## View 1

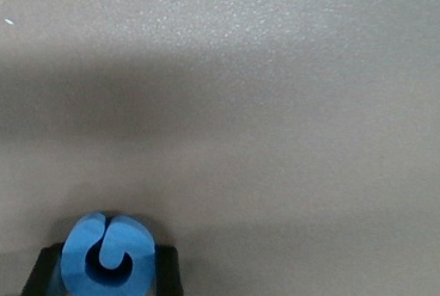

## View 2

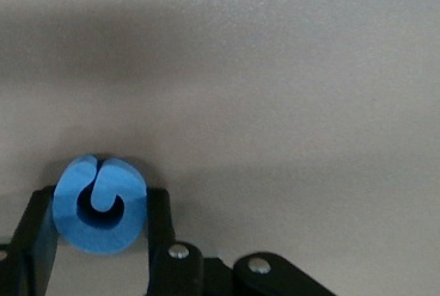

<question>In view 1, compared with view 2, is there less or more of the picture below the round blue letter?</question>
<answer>less</answer>
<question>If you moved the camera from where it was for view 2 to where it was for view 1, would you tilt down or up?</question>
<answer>up</answer>
